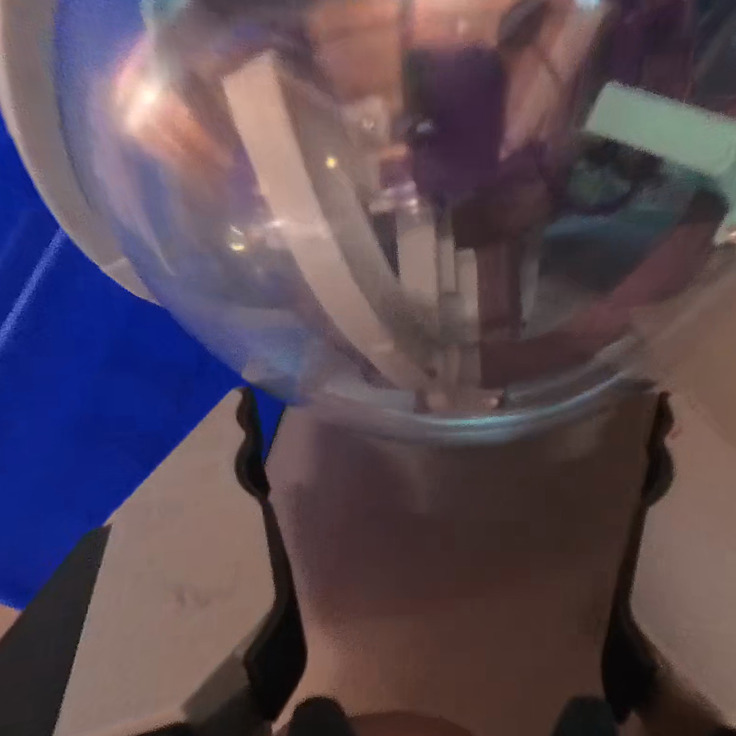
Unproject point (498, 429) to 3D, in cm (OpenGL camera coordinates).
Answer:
(2.8, -1.3, -10.2)

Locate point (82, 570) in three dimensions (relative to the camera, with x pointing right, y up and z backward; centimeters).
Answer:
(-4.1, -3.1, -8.3)

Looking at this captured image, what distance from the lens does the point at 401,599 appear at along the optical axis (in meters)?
0.161

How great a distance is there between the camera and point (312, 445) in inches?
8.47

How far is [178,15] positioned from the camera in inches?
2.94

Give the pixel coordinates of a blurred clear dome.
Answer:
(428, 112)

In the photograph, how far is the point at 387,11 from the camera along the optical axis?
0.222 ft

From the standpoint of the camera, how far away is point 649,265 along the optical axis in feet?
0.256

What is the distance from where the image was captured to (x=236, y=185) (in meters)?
0.077

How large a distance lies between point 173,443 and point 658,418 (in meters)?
0.151

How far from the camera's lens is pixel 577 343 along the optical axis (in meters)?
0.085

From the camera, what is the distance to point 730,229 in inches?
3.02
